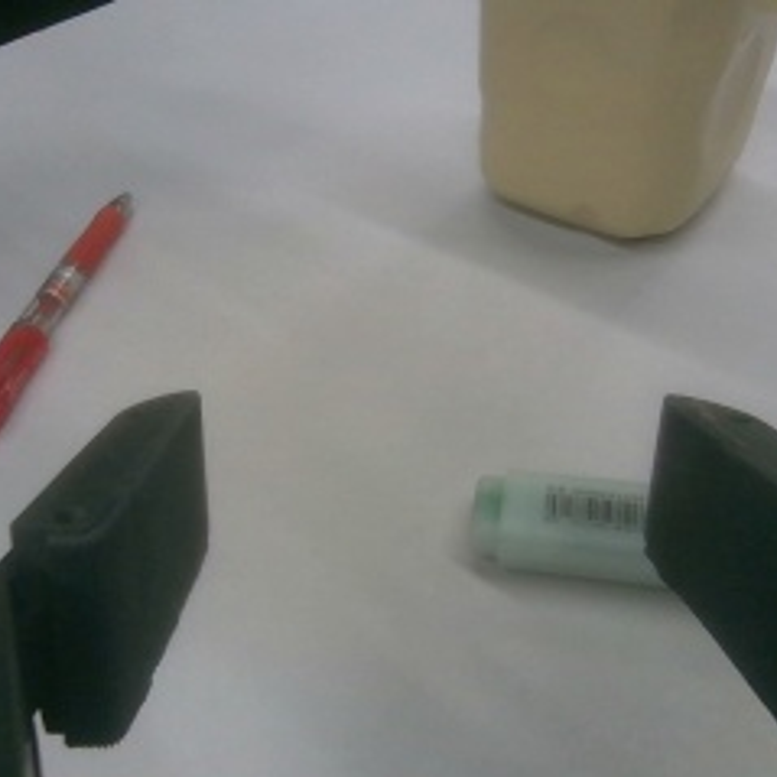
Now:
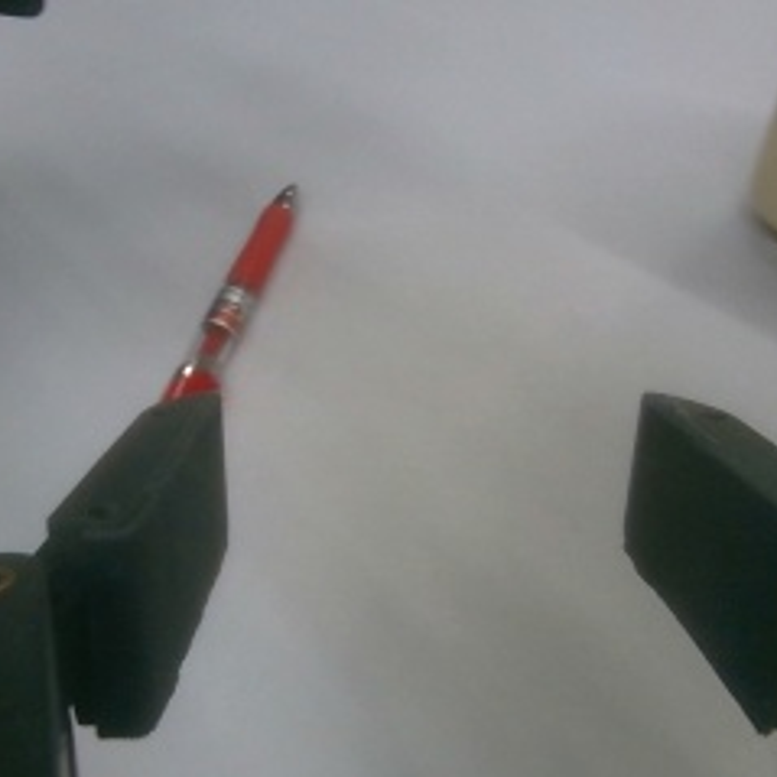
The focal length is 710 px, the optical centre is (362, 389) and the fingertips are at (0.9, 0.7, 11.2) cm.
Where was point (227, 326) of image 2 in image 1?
[60, 297]
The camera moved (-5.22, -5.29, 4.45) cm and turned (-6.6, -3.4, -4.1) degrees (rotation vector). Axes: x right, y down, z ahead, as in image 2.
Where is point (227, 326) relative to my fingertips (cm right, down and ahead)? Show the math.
Same point in image 1: (60, 297)
Lens distortion: small
Without the rotation = (60, 297) rotated by (6.6, 3.4, 4.1) degrees = (112, 195)
Parallax in y = 195 − 326 = -131 px
Pixels from centre = 195 − 389 = -194 px
Depth = (focal length × move down − pixels from centre × move ahead) ÷ parallax = (710 × (-5.29) − (-194) × 4.45) ÷ (-131) = (-3755.9 − (-863.3)) ÷ (-131) = -2892.6 ÷ (-131) = 22.1 cm
Right of the camera = (x − centre x) × depth ÷ focal length = (227 − 362) × 22.1 ÷ 710 = -4.2 cm
Down from the camera = (y − centre y) × depth ÷ focal length = (326 − 389) × 22.1 ÷ 710 = -2.0 cm
From the fingertips = (right, down, depth) − fingertips = (-4.2, -2.0, 22.1) − (0.9, 0.7, 11.2) = (-5.1, -2.7, 10.9) cm
If I closed now, would that point be between the fingertips? no
